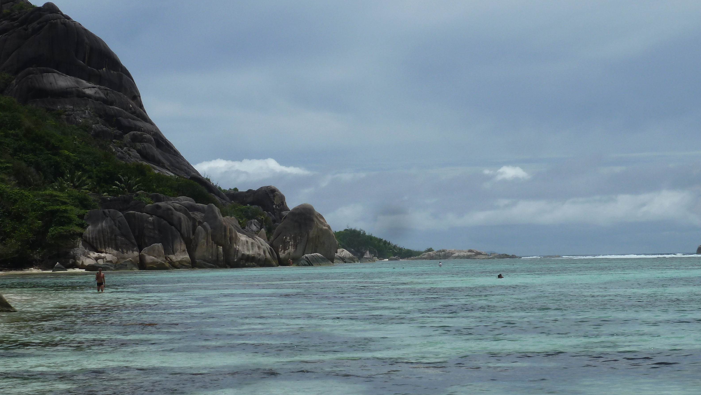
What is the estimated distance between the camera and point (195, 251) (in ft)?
237

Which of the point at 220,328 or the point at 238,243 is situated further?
the point at 238,243

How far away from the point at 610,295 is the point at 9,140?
2703 inches

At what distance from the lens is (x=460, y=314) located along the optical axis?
2088 centimetres

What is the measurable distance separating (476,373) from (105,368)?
19.1ft

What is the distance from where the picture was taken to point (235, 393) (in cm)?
888

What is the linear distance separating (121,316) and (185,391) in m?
11.7

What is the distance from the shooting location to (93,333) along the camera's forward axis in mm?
15331

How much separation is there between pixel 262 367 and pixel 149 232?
195ft

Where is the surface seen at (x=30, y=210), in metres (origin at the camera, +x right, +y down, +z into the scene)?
(-27.33, 1.07, 56.77)

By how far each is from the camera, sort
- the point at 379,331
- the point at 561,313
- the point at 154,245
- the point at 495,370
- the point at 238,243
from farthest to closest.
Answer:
the point at 238,243, the point at 154,245, the point at 561,313, the point at 379,331, the point at 495,370

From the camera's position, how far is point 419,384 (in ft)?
30.8

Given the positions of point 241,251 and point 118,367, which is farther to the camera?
point 241,251

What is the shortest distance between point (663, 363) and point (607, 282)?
35240 mm

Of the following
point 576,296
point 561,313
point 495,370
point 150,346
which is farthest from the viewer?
point 576,296

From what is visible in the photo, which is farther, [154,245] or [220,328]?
[154,245]

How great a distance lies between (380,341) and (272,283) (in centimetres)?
3038

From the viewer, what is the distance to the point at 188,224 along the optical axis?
2822 inches

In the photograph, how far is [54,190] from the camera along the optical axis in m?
66.3

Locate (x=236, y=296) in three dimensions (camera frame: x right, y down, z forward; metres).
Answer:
(-5.05, 4.39, 29.78)

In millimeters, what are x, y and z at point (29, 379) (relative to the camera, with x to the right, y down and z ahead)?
(-4666, 2638, 9736)

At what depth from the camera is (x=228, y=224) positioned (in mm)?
77467

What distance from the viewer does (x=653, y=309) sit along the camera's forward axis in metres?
21.8
